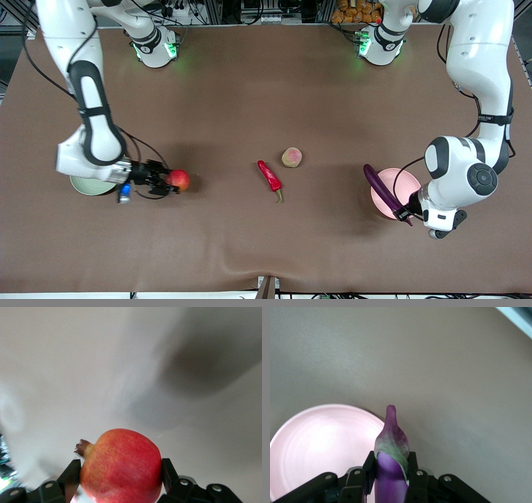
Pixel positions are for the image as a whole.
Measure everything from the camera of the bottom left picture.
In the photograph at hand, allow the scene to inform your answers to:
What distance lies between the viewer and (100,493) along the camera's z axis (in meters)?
0.118

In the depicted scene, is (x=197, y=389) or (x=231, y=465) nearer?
(x=197, y=389)

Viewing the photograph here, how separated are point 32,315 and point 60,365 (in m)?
0.078

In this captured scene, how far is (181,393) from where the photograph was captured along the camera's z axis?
0.209 meters

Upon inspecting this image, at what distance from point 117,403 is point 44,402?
19.7 centimetres

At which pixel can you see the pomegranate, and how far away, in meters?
(121, 464), 0.121 meters

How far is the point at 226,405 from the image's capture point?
19.4cm

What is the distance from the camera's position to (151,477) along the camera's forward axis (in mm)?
125

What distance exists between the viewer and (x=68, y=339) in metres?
0.226

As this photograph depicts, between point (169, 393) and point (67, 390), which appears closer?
point (169, 393)

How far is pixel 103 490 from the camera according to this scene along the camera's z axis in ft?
0.385

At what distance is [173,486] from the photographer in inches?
4.11

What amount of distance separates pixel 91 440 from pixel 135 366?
24.5 cm

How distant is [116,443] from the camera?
13.2cm

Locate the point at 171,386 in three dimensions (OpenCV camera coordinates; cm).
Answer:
(5.2, -2.5, 20.9)

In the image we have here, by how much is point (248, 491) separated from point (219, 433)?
0.148 metres

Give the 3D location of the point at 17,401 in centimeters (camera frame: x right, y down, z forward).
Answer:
(-29.8, -1.1, 41.0)

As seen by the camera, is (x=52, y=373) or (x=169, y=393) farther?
(x=52, y=373)
